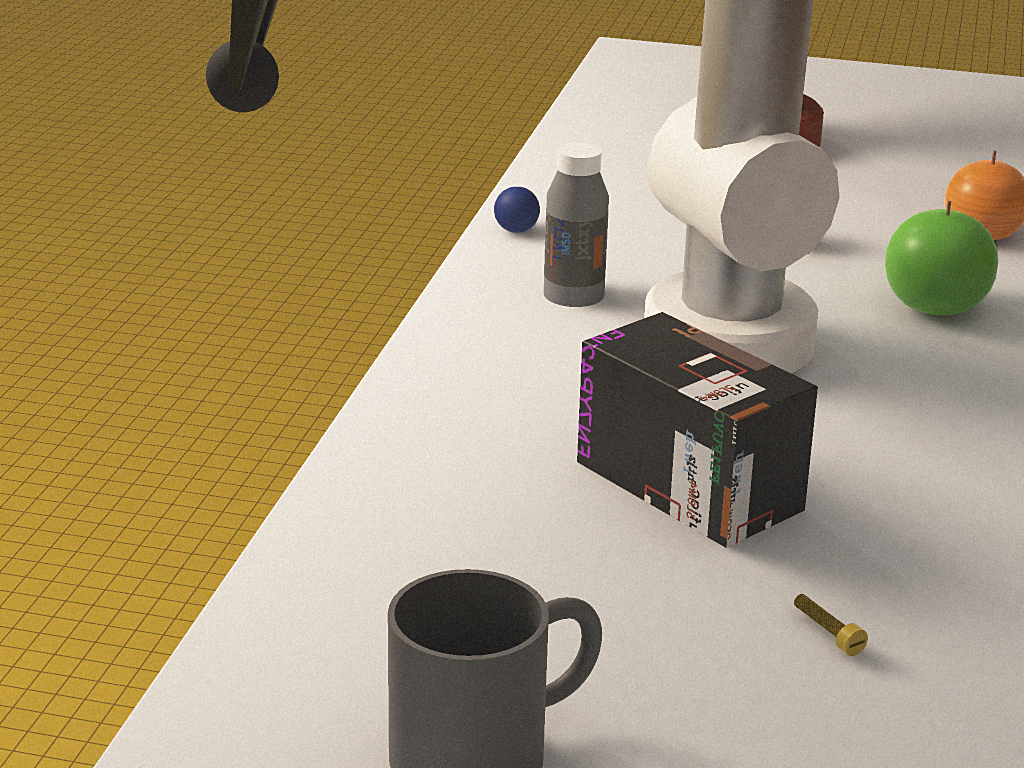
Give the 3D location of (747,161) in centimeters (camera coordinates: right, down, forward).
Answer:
(14.3, -13.5, 119.9)

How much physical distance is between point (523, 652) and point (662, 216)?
27.81 inches

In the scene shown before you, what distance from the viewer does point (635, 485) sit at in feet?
3.730

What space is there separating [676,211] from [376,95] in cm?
265.2

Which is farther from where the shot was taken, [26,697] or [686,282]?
[26,697]

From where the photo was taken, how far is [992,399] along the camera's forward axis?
1.258 metres

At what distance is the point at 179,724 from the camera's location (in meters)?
0.941

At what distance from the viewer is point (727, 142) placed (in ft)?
4.002

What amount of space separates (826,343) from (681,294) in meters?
0.106

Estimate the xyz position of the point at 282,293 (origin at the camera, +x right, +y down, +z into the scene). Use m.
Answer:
(-0.353, -0.139, 3.033)

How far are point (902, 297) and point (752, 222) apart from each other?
18.5cm

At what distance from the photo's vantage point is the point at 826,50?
4.179 m

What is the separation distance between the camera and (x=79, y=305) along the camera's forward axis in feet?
9.771

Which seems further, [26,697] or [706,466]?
[26,697]

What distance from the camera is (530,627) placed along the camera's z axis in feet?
2.987

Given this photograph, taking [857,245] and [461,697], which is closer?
[461,697]

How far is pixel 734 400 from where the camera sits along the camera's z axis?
1074 mm
